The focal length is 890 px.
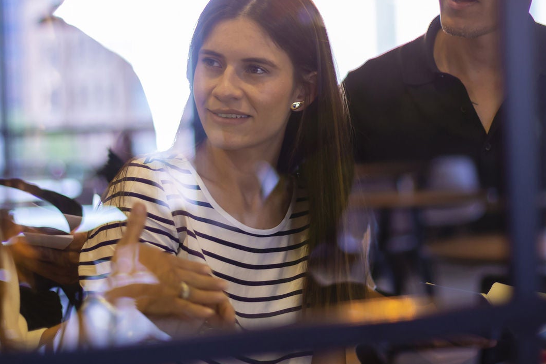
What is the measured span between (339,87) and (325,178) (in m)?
0.16

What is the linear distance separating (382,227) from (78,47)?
4.01ft

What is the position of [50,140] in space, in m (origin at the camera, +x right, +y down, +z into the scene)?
(-0.61, -0.12, 2.45)

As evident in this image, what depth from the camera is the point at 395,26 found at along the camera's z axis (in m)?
4.62

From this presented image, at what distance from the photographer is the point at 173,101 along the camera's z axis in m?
2.31

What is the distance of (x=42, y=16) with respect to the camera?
8.50ft

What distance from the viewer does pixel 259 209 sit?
1.19 metres

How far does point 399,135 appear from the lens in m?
1.55

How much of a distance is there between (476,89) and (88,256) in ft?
2.21

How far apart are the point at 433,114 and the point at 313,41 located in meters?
0.32

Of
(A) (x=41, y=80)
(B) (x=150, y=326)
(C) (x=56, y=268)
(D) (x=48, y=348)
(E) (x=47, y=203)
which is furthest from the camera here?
(A) (x=41, y=80)

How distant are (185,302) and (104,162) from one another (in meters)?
1.05

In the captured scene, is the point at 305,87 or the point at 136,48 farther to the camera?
the point at 136,48

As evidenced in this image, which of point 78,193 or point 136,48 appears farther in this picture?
point 136,48

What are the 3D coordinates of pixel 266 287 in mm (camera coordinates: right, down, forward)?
(-9, 136, 1160)

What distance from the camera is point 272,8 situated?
4.06 feet

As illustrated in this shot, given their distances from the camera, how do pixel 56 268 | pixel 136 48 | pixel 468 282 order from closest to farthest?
pixel 56 268, pixel 468 282, pixel 136 48

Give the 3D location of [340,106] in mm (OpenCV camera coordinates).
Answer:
(100, -111, 1292)

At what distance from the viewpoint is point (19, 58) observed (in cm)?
275

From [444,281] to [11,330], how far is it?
1.73m

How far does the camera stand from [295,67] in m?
1.25

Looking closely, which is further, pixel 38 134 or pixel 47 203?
pixel 38 134

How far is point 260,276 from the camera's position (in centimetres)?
116
